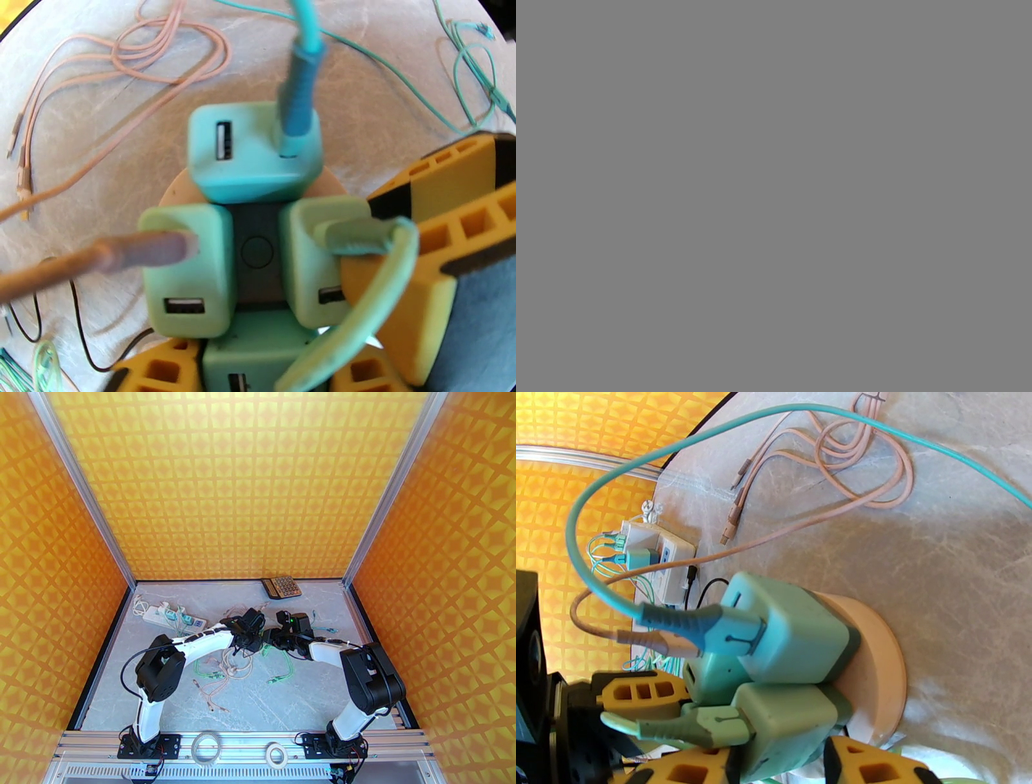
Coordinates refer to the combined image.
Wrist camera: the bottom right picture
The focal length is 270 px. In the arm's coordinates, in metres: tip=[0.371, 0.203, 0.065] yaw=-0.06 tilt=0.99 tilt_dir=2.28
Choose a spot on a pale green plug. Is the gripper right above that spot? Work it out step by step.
Pale green plug: at (787, 724)
Spot straight below the gripper: (788, 738)
Offset right in the image ≈ 0.008 m
Offset up in the image ≈ 0.010 m
Image right, in the arm's axes = (cos(yaw), sin(yaw)) = (cos(-0.06), sin(-0.06)) = (0.998, -0.060)
Image up, in the arm's axes = (-sin(yaw), cos(yaw)) = (0.060, 0.998)
Move = offset right · image right + offset up · image up = 0.008 · (0.998, -0.060) + 0.010 · (0.060, 0.998) = (0.009, 0.010) m
New position = tip + move = (0.371, 0.203) + (0.009, 0.010) = (0.380, 0.213) m
Distance to move = √(0.009² + 0.010²) = 0.013 m
Lined up (within 0.02 m)? 0.013 < 0.02, so yes
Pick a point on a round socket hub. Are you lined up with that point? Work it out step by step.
Round socket hub: at (877, 663)
Spot straight below the gripper: (788, 738)
Offset right in the image ≈ 0.017 m
Offset up in the image ≈ 0.027 m
Image right, in the arm's axes = (cos(yaw), sin(yaw)) = (cos(-0.06), sin(-0.06)) = (0.998, -0.060)
Image up, in the arm's axes = (-sin(yaw), cos(yaw)) = (0.060, 0.998)
Move = offset right · image right + offset up · image up = 0.017 · (0.998, -0.060) + 0.027 · (0.060, 0.998) = (0.019, 0.026) m
New position = tip + move = (0.371, 0.203) + (0.019, 0.026) = (0.390, 0.229) m
Distance to move = √(0.019² + 0.026²) = 0.032 m
Lined up (within 0.02 m)? 0.032 ≥ 0.02, so no
